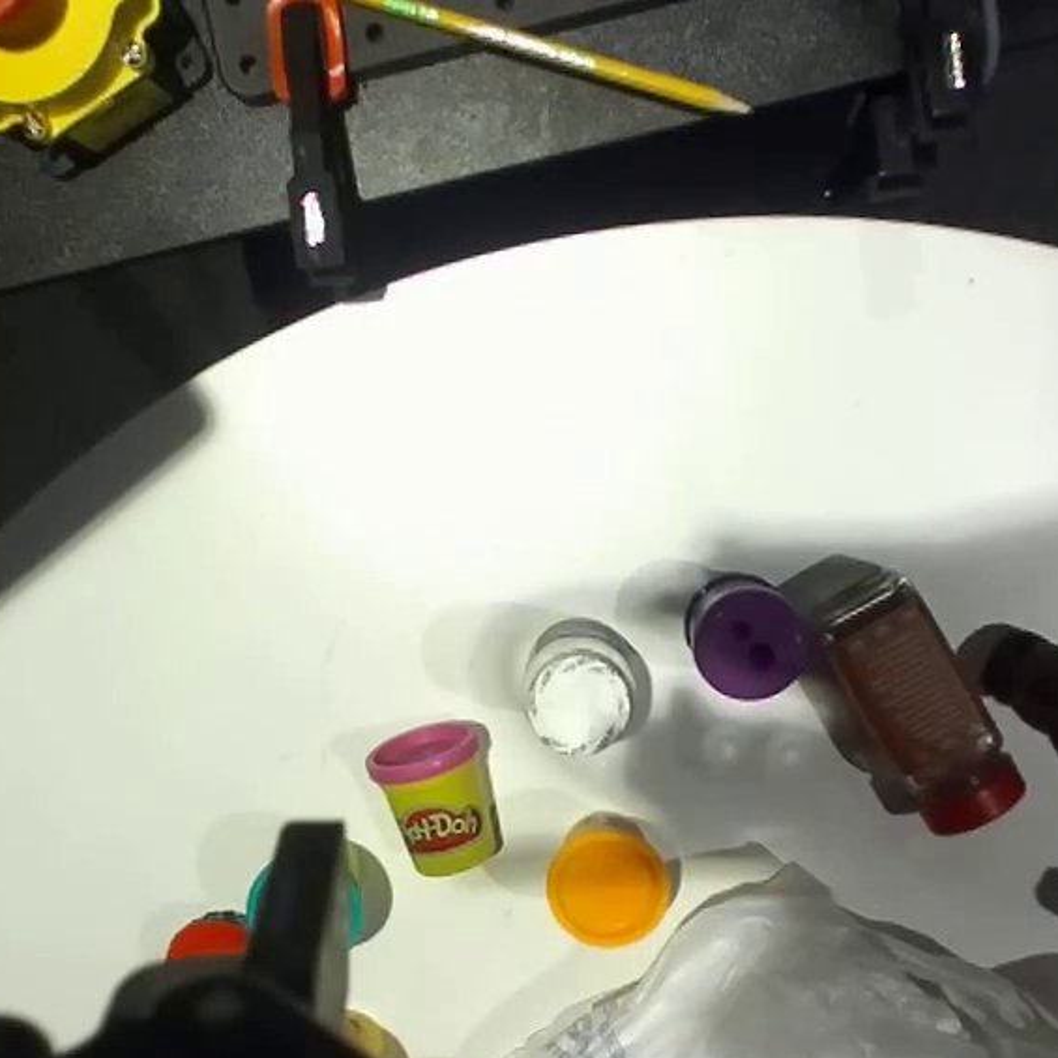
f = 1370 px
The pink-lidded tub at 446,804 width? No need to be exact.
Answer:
5 centimeters
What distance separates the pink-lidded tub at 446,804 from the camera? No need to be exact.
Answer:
59 centimeters
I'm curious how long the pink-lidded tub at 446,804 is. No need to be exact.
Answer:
7 centimeters
